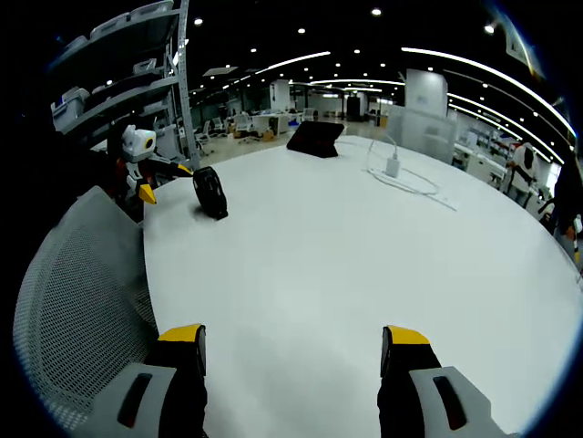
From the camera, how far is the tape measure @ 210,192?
Maybe 32.9 cm.
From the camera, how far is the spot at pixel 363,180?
Maybe 46.5 cm.
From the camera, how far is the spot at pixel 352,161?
Maybe 59.3 cm.
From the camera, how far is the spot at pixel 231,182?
Maybe 48.1 cm.
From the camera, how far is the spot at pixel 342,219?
Maybe 32.5 cm.
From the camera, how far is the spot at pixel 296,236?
Maybe 29.1 cm.
